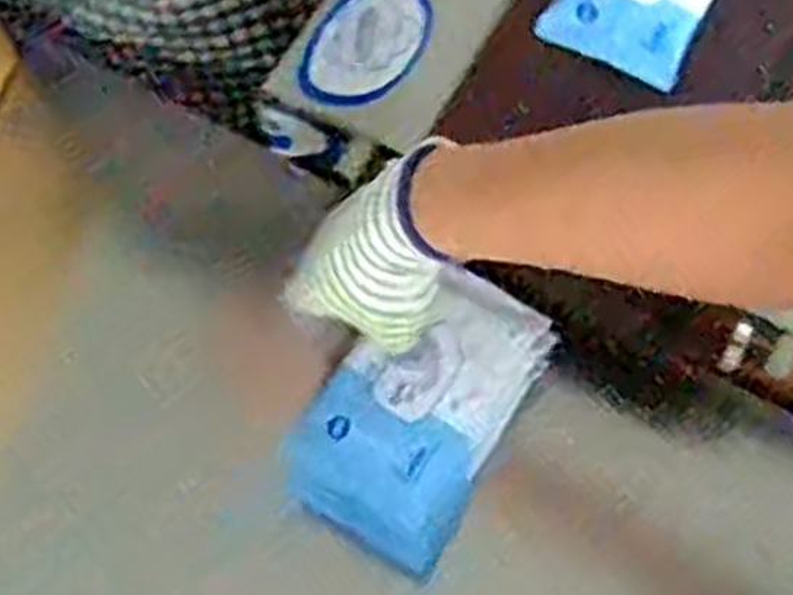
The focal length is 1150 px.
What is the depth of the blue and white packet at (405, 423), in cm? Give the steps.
Edges: (487, 280), (343, 535)
Actual size: about 16.0 cm
Size in the image = sqrt((487 - 343)^2 + (535 - 280)^2) = 293 px
Distance from the camera = focal length * actual size / size in the image = 1150 * 16.0 / 293 = 62.8 cm
